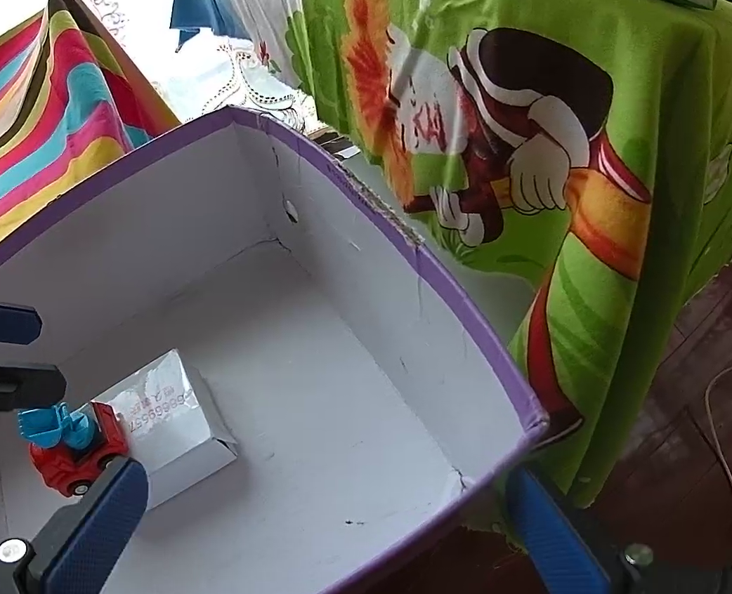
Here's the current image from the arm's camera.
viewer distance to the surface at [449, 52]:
6.0 inches.
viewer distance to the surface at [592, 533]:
2.8 inches.
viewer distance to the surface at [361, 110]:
9.6 inches.
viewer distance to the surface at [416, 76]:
7.1 inches.
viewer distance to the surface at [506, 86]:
5.4 inches.
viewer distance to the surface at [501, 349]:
4.7 inches.
